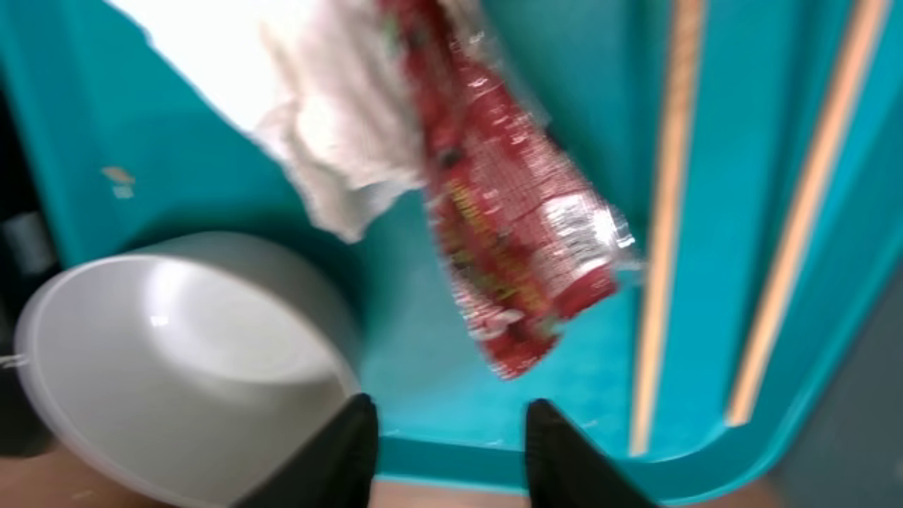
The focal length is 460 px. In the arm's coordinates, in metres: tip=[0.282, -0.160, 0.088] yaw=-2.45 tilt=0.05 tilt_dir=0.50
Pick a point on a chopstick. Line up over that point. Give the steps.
Chopstick: at (864, 33)
Spot straight below the gripper: (458, 291)
Error right in the image ≈ 0.105 m
Error up in the image ≈ 0.074 m
Image right, in the arm's axes = (cos(yaw), sin(yaw)) = (cos(-2.45), sin(-2.45)) = (-0.770, -0.638)
Image up, in the arm's axes = (-sin(yaw), cos(yaw)) = (0.638, -0.770)
Move = error right × image right + error up × image up = 0.105 × (-0.770, -0.638) + 0.074 × (0.638, -0.770) = (-0.034, -0.124) m
Goal = tip + move = (0.282, -0.160) + (-0.034, -0.124) = (0.248, -0.284) m
Length of the move = √((-0.034)² + (-0.124)²) = 0.129 m
Lined up before the move (within 0.02 m)? 0.129 ≥ 0.02, so no
